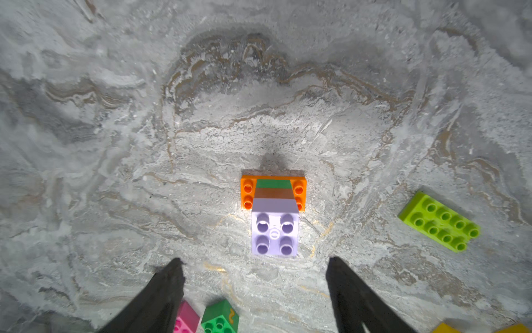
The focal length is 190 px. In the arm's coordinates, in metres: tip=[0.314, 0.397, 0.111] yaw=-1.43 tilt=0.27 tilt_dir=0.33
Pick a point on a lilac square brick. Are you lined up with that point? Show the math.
Lilac square brick: at (274, 231)
Going straight down, the gripper lands at: (261, 236)
Gap right in the picture ≈ 0.008 m
Gap up in the picture ≈ 0.003 m
Picture right, in the arm's axes = (cos(yaw), sin(yaw)) = (cos(-1.43), sin(-1.43)) = (0.140, -0.990)
Picture up, in the arm's axes = (-sin(yaw), cos(yaw)) = (0.990, 0.140)
Move = gap right * picture right + gap up * picture up = 0.008 * (0.140, -0.990) + 0.003 * (0.990, 0.140) = (0.004, -0.007) m
New position = tip + move = (0.314, 0.397) + (0.004, -0.007) = (0.318, 0.390) m
Length of the move = sqrt(0.004^2 + (-0.007)^2) = 0.008 m
Lined up (within 0.02 m)? 0.008 < 0.02, so yes
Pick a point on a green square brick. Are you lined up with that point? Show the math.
Green square brick: at (273, 183)
Going straight down, the gripper lands at: (261, 236)
Gap right in the picture ≈ 0.009 m
Gap up in the picture ≈ 0.018 m
Picture right, in the arm's axes = (cos(yaw), sin(yaw)) = (cos(-1.43), sin(-1.43)) = (0.140, -0.990)
Picture up, in the arm's axes = (-sin(yaw), cos(yaw)) = (0.990, 0.140)
Move = gap right * picture right + gap up * picture up = 0.009 * (0.140, -0.990) + 0.018 * (0.990, 0.140) = (0.019, -0.006) m
New position = tip + move = (0.314, 0.397) + (0.019, -0.006) = (0.333, 0.391) m
Length of the move = sqrt(0.019^2 + (-0.006)^2) = 0.01992 m
Lined up (within 0.02 m)? 0.01992 < 0.02, so yes
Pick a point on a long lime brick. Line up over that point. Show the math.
Long lime brick: at (439, 222)
Going straight down, the gripper lands at: (261, 236)
Gap right in the picture ≈ 0.169 m
Gap up in the picture ≈ -0.018 m, after correcting for the viewing angle (in raw pixels, the point is above the landing spot)
Picture right, in the arm's axes = (cos(yaw), sin(yaw)) = (cos(-1.43), sin(-1.43)) = (0.140, -0.990)
Picture up, in the arm's axes = (-sin(yaw), cos(yaw)) = (0.990, 0.140)
Move = gap right * picture right + gap up * picture up = 0.169 * (0.140, -0.990) + (-0.018) * (0.990, 0.140) = (0.006, -0.170) m
New position = tip + move = (0.314, 0.397) + (0.006, -0.170) = (0.320, 0.227) m
Length of the move = sqrt(0.006^2 + (-0.170)^2) = 0.170 m
Lined up already (within 0.02 m)? 0.170 >= 0.02, so no
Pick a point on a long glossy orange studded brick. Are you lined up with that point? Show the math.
Long glossy orange studded brick: at (247, 190)
Going straight down, the gripper lands at: (261, 236)
Gap right in the picture ≈ -0.016 m
Gap up in the picture ≈ 0.009 m
Picture right, in the arm's axes = (cos(yaw), sin(yaw)) = (cos(-1.43), sin(-1.43)) = (0.140, -0.990)
Picture up, in the arm's axes = (-sin(yaw), cos(yaw)) = (0.990, 0.140)
Move = gap right * picture right + gap up * picture up = -0.016 * (0.140, -0.990) + 0.009 * (0.990, 0.140) = (0.007, 0.017) m
New position = tip + move = (0.314, 0.397) + (0.007, 0.017) = (0.321, 0.414) m
Length of the move = sqrt(0.007^2 + 0.017^2) = 0.018 m
Lined up (within 0.02 m)? 0.018 < 0.02, so yes
